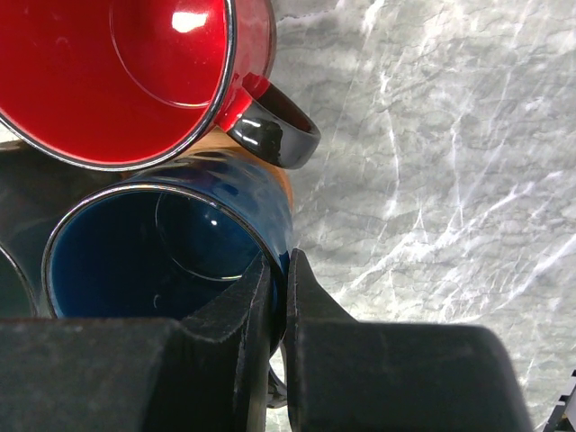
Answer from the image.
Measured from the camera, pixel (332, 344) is 32mm away.
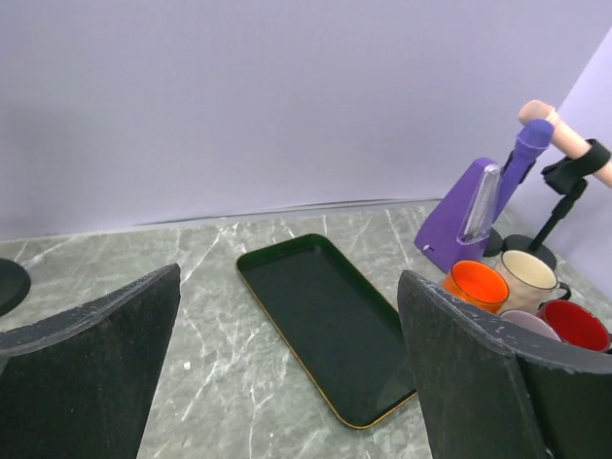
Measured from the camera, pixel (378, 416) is 466mm away.
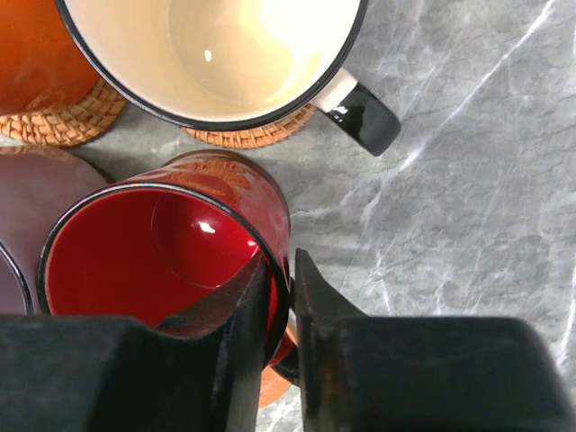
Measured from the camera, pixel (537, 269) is 226mm away.
